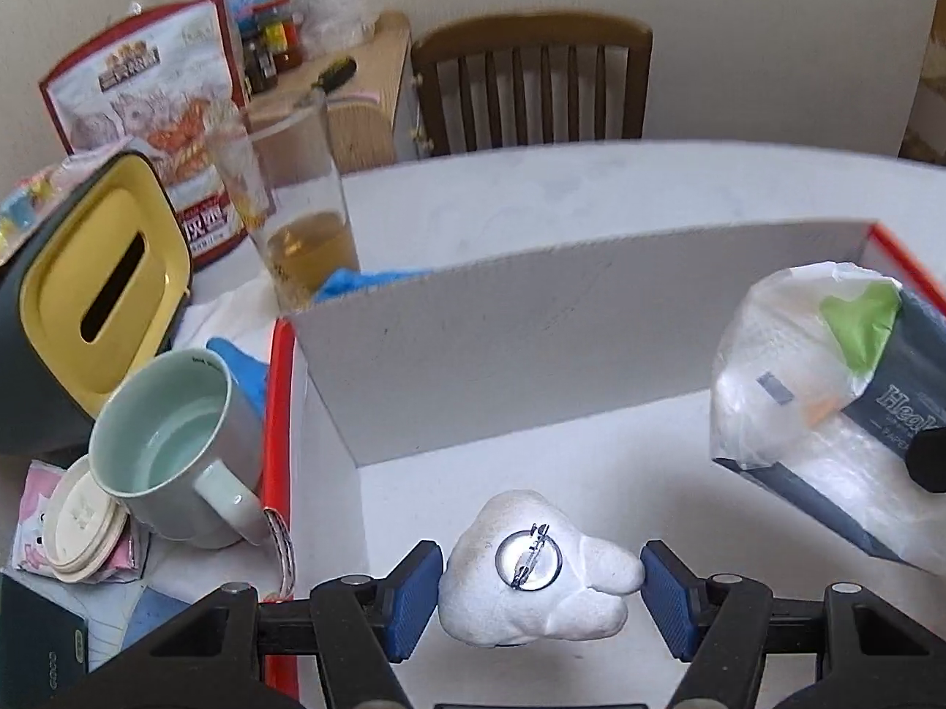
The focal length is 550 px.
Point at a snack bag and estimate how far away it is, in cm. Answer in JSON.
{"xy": [145, 80], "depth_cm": 28.4}
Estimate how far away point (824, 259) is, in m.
0.24
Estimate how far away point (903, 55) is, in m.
0.93
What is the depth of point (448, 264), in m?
0.38
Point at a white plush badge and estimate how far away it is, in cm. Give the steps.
Pixel: (524, 576)
Edge pixels: (458, 541), (607, 637)
Apparent size = √((607 - 458)² + (637 - 541)²) = 177 px
True size ≈ 4.9 cm
Distance = focal length × true size / apparent size = 550 × 4.9 / 177 = 15.2 cm
